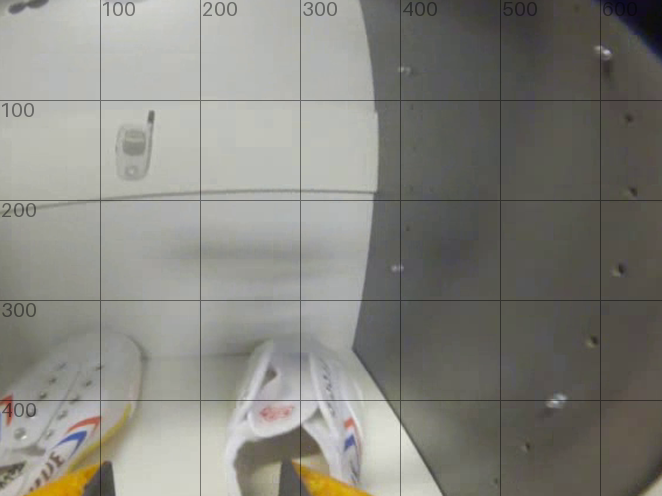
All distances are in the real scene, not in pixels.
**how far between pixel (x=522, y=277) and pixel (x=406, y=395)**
13.9 cm

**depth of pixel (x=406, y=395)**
25.0 cm

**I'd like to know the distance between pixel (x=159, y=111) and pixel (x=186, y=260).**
13.0 cm

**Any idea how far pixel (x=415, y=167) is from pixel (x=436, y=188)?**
2.8 cm

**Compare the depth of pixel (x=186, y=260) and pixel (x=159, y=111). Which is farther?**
pixel (x=186, y=260)

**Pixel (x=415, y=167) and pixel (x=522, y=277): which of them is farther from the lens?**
pixel (x=415, y=167)

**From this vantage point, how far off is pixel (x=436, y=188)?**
22.7 cm

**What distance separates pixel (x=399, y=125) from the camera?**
25.5 cm

